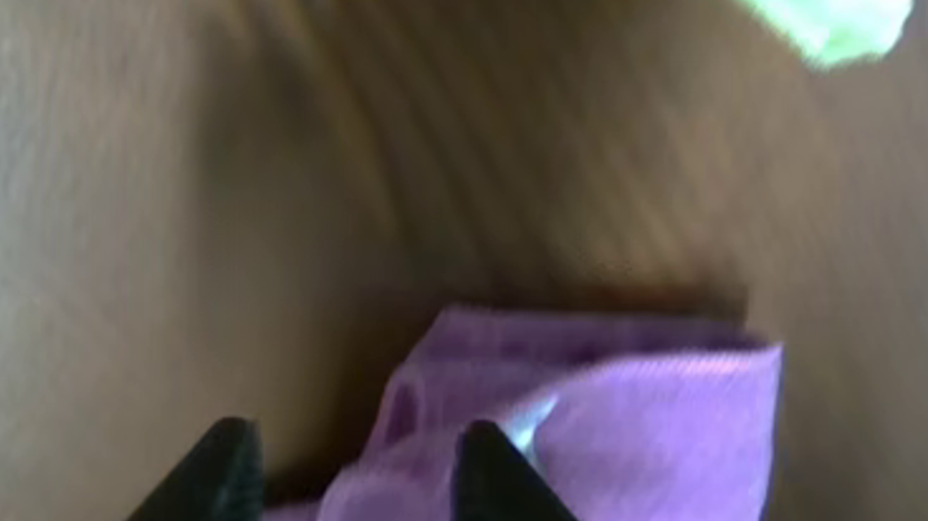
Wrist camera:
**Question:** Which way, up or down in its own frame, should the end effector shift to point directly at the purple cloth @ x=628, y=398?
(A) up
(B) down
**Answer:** B

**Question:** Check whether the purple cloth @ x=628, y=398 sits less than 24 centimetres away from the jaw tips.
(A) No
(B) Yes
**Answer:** B

